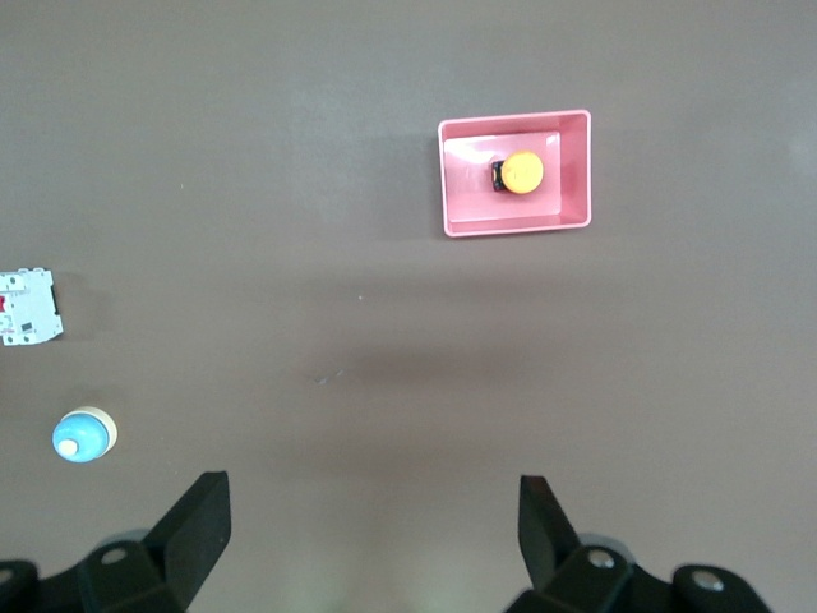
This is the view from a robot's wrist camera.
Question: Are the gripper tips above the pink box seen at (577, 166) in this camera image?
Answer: no

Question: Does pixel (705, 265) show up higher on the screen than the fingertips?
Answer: yes

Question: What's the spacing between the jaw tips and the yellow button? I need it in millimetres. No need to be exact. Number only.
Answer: 370

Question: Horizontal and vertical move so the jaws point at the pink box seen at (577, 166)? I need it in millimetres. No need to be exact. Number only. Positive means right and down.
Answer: 182, -163

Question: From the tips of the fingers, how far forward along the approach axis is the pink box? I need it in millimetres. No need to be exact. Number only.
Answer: 353

